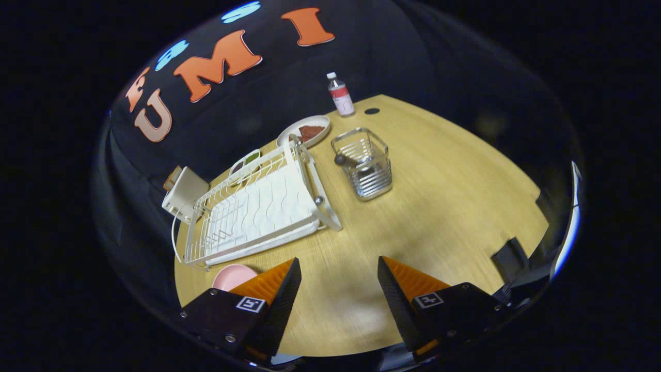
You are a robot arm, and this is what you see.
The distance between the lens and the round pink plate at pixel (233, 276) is 255mm.
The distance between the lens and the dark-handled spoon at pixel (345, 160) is 233mm.
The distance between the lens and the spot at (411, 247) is 203mm.
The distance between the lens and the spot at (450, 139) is 310mm.
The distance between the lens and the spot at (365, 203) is 285mm.
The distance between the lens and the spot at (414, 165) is 301mm.
